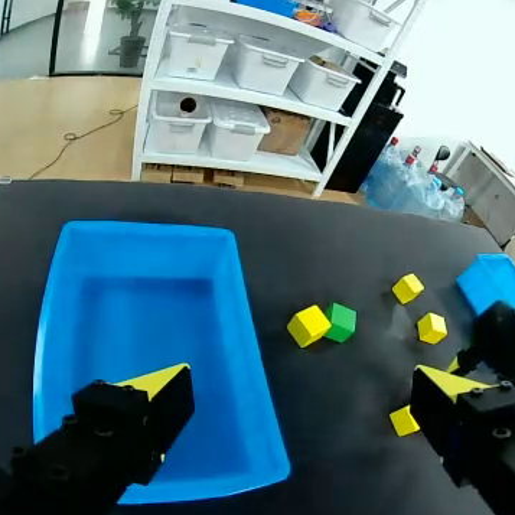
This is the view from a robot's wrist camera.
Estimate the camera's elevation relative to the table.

The camera is at 27.3 cm.

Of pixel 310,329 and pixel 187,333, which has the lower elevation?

Pixel 187,333 is lower.

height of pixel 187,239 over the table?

It's 6.0 cm up.

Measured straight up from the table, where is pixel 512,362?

It's 15.6 cm up.

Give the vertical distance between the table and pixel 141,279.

It's 0.0 cm up.

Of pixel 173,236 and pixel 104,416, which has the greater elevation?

It's pixel 104,416.

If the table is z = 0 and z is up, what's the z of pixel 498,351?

It's 15.2 cm up.

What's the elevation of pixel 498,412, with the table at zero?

Its height is 22.4 cm.

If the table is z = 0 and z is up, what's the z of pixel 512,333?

It's 16.6 cm up.

